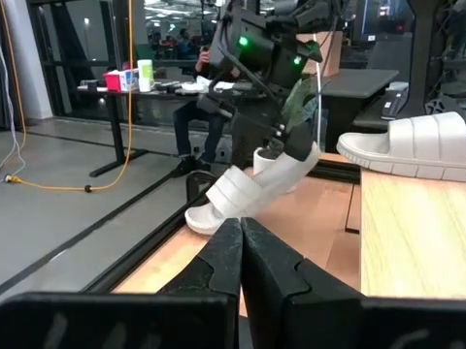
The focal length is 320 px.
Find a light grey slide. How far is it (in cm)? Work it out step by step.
Position in the image: (425, 148)
Opposite edges: (427, 177), (432, 115)
Span in the image = sqrt((432 - 427)**2 + (177 - 115)**2) = 62 px
Real span ~ 7.3 cm
Distance = focal length * real span / span in the image = 320 * 7.3 / 62 = 37.7 cm
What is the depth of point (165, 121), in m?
4.021
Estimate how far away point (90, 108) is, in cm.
481.4
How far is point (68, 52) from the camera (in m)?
4.500
